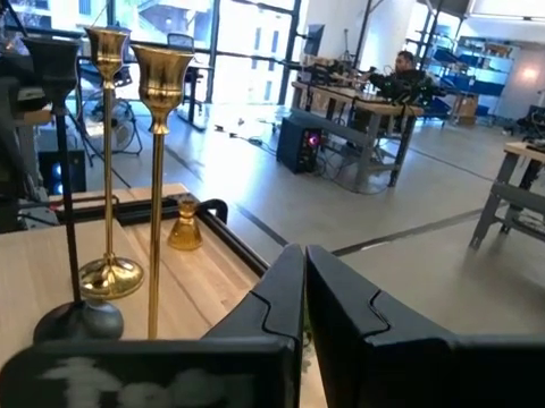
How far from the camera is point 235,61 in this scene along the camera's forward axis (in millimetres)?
5091

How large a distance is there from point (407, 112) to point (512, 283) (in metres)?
1.761

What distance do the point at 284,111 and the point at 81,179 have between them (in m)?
3.493

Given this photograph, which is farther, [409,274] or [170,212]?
[409,274]

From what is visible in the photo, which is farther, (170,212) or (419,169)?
(419,169)

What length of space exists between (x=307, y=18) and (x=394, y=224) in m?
2.882

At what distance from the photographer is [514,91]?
4.918 m

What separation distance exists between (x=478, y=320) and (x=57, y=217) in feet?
7.010

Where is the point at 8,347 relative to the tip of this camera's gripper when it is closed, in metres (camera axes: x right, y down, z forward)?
(-0.222, 0.097, 0.185)

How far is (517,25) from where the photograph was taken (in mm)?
4664

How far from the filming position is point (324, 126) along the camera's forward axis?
3676 millimetres

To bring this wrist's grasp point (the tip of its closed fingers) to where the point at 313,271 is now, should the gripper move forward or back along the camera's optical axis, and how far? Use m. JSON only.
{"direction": "back", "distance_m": 0.021}

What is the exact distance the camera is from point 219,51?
5.007 metres

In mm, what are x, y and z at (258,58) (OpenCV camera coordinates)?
(-195, -2013, 5069)

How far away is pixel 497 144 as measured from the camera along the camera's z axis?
5.230 m

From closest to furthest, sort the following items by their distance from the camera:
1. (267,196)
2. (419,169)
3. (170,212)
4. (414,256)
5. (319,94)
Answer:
(170,212) → (414,256) → (267,196) → (319,94) → (419,169)

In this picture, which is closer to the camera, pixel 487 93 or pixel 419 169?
pixel 419 169

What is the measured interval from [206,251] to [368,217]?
2.523 m

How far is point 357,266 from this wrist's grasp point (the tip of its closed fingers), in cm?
234.6

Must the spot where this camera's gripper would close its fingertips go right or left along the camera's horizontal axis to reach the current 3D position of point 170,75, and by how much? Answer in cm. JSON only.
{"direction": "left", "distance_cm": 6.2}

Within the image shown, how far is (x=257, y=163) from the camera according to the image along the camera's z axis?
3917mm

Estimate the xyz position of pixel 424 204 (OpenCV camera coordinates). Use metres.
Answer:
(1.453, 0.004, 3.516)

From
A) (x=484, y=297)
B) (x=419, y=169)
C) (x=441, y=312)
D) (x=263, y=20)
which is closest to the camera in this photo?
(x=441, y=312)

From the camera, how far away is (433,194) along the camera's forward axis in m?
3.819

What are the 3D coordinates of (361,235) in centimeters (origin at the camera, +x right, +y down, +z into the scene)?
(67.2, 23.4, 278.2)

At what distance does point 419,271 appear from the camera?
95.33 inches

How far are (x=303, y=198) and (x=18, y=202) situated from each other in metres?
2.682
